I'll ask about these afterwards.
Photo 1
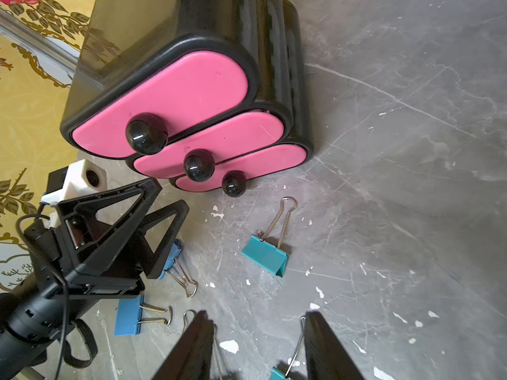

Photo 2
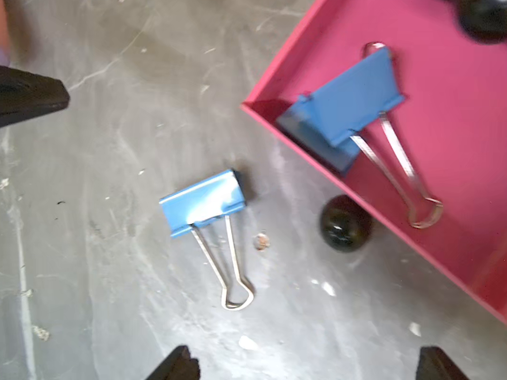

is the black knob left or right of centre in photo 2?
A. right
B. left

A

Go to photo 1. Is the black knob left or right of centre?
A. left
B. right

A

